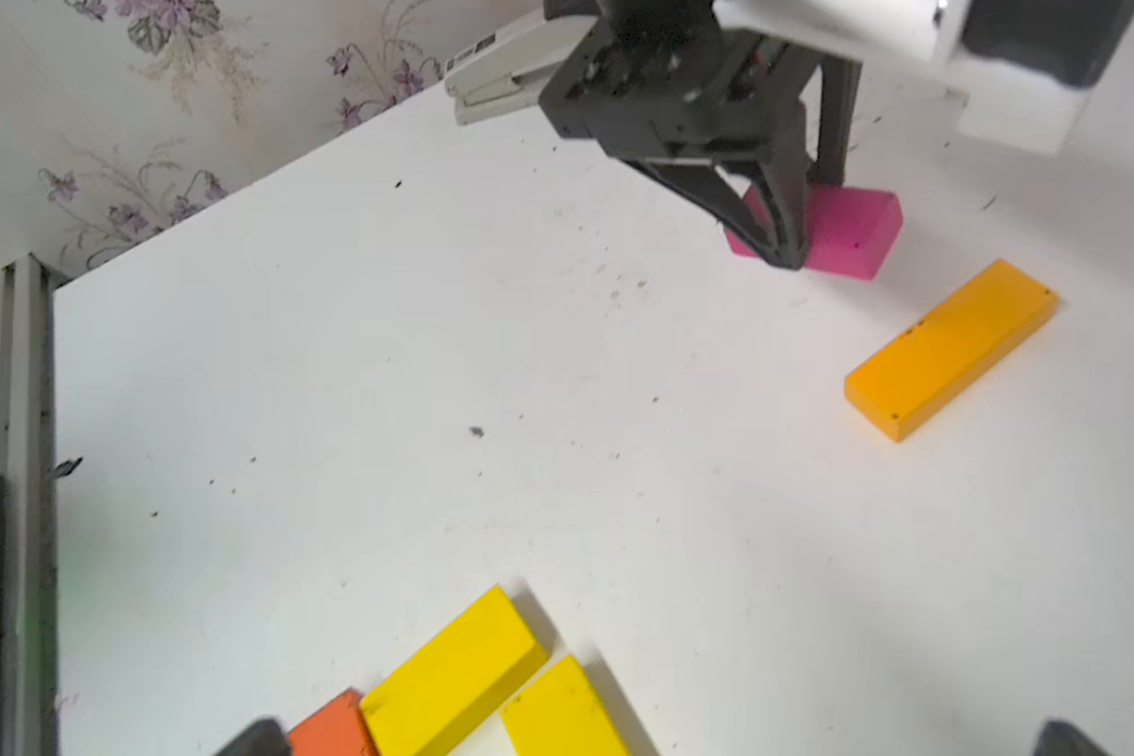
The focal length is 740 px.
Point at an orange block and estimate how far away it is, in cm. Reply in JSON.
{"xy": [328, 744], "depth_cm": 25.2}
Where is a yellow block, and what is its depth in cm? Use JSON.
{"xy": [925, 367], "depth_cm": 29.7}
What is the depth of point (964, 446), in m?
0.286
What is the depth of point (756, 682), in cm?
24.9
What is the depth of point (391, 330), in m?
0.399
